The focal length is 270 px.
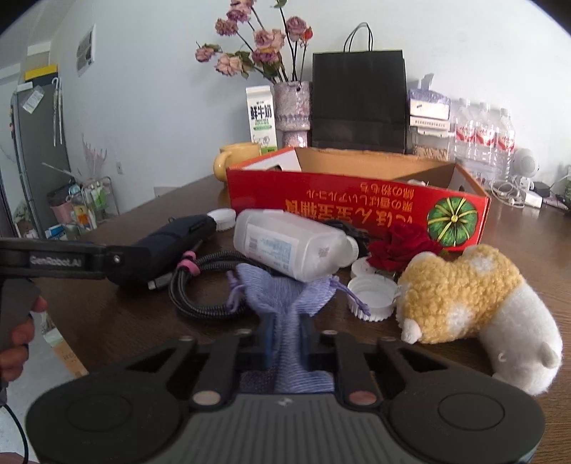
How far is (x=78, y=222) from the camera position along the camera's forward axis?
5.104 ft

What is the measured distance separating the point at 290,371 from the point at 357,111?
0.670 meters

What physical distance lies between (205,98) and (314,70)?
0.525m

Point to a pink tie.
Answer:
(190, 266)

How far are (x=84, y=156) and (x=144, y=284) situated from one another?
2237 mm

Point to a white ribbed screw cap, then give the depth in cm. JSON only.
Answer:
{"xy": [370, 298], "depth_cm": 18.7}

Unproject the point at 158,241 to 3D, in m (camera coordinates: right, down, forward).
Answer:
(-0.129, -0.017, 0.249)

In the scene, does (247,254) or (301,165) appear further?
(301,165)

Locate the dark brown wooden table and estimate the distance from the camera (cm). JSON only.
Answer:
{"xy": [125, 314], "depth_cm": 20.2}

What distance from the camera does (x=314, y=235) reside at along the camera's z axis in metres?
0.209

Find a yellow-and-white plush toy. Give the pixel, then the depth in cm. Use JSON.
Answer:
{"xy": [474, 303], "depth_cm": 13.2}

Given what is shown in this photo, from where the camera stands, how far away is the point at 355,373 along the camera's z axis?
67 millimetres

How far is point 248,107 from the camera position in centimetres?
64.5

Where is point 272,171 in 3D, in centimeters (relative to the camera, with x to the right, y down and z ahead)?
(-1.6, -10.2, 30.5)

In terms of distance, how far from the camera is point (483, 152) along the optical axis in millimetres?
516

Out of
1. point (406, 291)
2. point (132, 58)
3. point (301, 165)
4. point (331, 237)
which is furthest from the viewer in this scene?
point (132, 58)

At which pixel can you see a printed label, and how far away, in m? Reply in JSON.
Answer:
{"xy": [292, 246], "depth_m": 0.207}

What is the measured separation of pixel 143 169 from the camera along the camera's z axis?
1284 millimetres

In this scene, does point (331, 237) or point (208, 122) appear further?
point (208, 122)

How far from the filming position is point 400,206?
0.262 metres

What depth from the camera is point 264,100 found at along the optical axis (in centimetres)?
64.2

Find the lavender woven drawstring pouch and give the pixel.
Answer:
(285, 296)

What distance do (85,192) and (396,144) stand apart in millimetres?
1769
